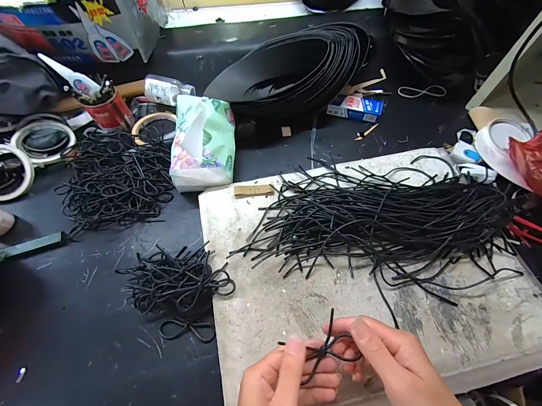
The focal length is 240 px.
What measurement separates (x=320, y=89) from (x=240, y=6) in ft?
1.088

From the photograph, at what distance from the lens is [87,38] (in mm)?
415

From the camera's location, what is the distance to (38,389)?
0.901 ft

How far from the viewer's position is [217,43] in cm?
50.7

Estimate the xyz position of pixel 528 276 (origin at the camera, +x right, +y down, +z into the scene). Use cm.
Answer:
(33.0, 9.5, 31.2)

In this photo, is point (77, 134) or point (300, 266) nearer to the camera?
point (300, 266)

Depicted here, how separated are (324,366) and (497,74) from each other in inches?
22.72

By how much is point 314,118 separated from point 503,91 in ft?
1.197

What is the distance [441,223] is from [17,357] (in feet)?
1.814

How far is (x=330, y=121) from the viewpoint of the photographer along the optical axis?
0.495m

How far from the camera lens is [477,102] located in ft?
1.625

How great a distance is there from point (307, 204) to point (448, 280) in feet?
0.665

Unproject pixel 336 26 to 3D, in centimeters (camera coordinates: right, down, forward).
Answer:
(12.2, -33.0, 45.4)

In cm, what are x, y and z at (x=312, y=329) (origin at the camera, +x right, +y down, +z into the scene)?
(4.8, 14.9, 28.4)

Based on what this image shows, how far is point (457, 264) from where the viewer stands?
1.047 feet

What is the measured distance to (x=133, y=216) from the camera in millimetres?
380

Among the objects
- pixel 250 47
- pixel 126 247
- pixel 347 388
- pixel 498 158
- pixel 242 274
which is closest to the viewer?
pixel 347 388

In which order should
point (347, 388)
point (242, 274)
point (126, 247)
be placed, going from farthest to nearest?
1. point (126, 247)
2. point (242, 274)
3. point (347, 388)

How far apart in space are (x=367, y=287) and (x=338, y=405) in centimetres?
12.7

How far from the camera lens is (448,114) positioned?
1.648ft

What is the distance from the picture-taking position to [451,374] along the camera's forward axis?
26.2cm

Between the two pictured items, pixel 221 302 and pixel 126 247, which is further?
pixel 126 247
